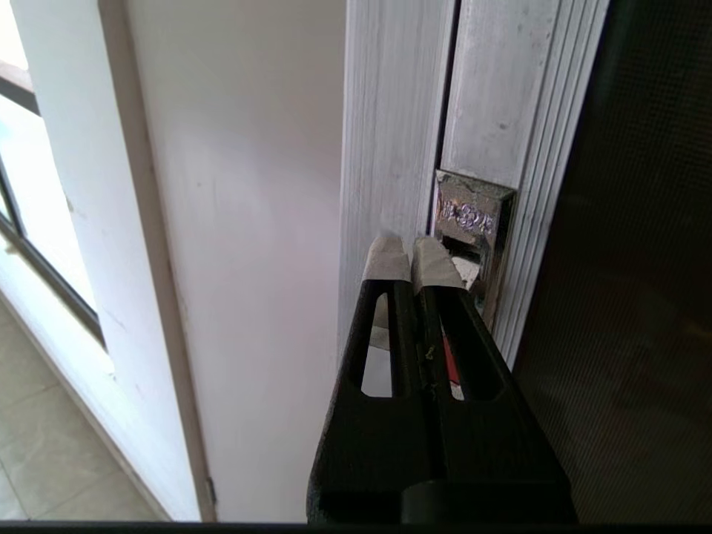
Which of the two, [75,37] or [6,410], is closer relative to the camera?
[75,37]

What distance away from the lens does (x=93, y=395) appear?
1.592 metres

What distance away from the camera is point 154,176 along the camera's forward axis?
73.2 centimetres

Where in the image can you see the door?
[691, 282]

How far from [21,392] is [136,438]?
891 millimetres

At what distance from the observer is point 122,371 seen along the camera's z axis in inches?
47.38

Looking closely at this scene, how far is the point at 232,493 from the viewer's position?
1.055 metres

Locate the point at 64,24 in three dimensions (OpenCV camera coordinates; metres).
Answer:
(-0.431, -0.360, 0.719)

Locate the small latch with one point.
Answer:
(470, 227)

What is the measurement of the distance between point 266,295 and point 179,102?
266mm

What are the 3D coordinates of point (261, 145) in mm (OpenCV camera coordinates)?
(-103, -133, 532)

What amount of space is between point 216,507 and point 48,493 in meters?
0.810

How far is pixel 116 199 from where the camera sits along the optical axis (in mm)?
812

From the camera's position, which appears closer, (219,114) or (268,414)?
(219,114)

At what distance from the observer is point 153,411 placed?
1.141m

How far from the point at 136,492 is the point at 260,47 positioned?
1.619 metres

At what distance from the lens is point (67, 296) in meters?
1.547

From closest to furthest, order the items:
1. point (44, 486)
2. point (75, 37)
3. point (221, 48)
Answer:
point (221, 48), point (75, 37), point (44, 486)

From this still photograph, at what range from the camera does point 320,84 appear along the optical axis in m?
0.440
